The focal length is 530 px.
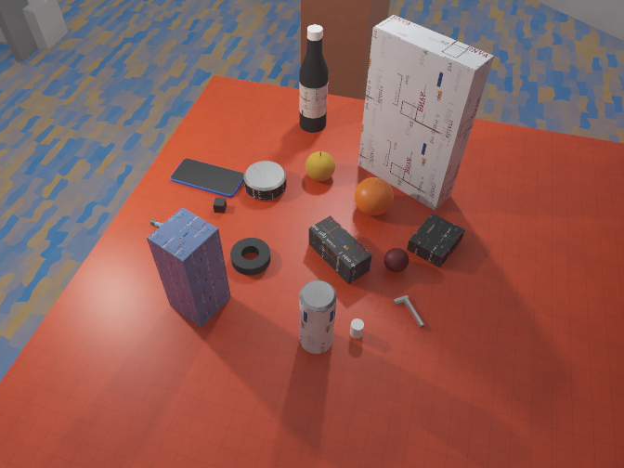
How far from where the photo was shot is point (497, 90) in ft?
8.834

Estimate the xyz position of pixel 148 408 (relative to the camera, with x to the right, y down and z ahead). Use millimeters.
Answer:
(-243, 258, 774)

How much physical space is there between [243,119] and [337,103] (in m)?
0.225

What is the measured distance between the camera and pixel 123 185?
2.232 meters

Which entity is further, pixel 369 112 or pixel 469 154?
pixel 469 154

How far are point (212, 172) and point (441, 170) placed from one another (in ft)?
1.496

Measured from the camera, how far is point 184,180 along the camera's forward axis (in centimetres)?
107.2

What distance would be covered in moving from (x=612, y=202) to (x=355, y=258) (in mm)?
540

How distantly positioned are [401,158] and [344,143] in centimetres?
18.5

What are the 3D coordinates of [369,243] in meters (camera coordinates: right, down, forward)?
(0.104, 0.018, 0.983)

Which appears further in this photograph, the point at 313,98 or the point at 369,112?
the point at 313,98

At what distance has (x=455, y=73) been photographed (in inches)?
32.63

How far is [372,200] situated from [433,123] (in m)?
0.170

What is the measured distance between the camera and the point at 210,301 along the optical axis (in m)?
0.845

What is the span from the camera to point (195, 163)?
1.104 meters

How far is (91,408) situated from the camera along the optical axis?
0.772m

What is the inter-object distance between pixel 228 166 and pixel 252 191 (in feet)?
0.368

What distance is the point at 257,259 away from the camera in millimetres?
932

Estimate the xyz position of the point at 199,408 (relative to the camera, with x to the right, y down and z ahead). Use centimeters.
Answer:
(-16.7, 25.8, 77.6)

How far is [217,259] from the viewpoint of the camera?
31.61 inches
